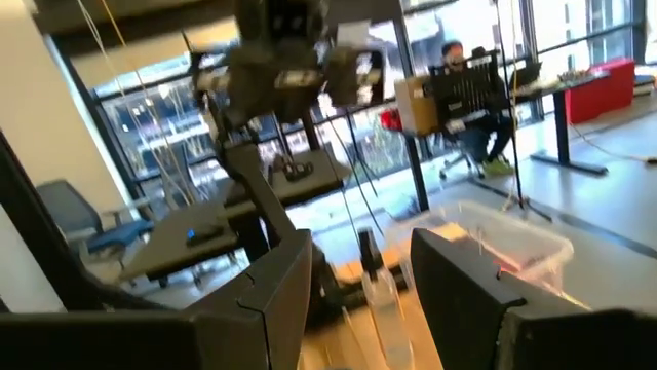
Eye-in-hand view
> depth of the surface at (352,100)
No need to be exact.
Around 0.3m.
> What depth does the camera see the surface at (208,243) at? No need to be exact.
Around 1.1m.
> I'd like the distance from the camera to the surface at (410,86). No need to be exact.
Around 2.3m.
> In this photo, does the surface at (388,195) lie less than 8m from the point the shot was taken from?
Yes.
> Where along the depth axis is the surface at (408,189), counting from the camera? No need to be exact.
Around 3.4m.
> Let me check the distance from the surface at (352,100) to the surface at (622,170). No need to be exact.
Around 3.2m.
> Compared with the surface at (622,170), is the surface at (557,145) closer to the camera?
No.
